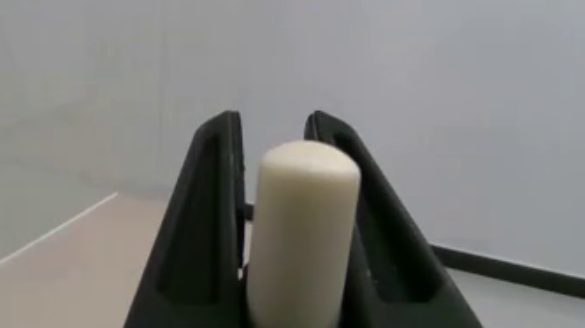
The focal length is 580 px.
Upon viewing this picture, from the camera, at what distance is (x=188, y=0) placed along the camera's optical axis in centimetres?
117.7

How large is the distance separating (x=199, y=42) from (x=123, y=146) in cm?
35.2

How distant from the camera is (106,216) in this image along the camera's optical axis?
0.942m

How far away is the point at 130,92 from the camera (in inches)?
39.74

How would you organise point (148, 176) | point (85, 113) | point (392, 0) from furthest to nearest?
point (392, 0), point (148, 176), point (85, 113)

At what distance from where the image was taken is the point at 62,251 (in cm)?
80.6

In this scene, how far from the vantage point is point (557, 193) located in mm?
1696

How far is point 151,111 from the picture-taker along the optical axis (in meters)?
1.101

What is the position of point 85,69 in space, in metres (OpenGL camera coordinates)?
(-0.329, 0.148, -0.868)

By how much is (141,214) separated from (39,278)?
25.5 cm

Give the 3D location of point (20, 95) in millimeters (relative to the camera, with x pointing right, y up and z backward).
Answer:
(-368, 92, -733)

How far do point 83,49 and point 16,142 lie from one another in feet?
0.633

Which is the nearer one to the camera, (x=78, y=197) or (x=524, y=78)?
(x=78, y=197)

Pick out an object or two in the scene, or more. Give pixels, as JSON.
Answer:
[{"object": "rounded white handle", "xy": [304, 244]}]

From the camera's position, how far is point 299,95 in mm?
1637

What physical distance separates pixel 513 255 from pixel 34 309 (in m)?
1.472

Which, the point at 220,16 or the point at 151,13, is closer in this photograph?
the point at 151,13

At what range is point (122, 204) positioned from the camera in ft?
3.259
